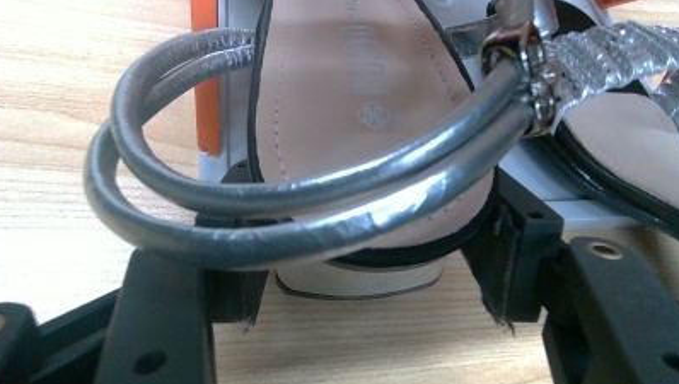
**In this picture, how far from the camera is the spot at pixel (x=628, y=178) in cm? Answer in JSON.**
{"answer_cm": 14.2}

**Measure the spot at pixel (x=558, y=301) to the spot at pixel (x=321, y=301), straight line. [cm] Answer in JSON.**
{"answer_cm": 7.3}

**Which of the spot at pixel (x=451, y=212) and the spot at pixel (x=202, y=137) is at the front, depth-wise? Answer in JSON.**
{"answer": "spot at pixel (x=451, y=212)"}

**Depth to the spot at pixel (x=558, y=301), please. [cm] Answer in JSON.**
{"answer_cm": 7.4}

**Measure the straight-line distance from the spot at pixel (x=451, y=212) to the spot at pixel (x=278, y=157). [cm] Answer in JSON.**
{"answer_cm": 3.8}

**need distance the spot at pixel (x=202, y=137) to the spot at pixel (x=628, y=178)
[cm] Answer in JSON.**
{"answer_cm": 15.8}

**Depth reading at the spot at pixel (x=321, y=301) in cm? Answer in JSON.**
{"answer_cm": 12.5}

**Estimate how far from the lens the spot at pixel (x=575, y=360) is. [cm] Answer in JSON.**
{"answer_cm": 6.7}

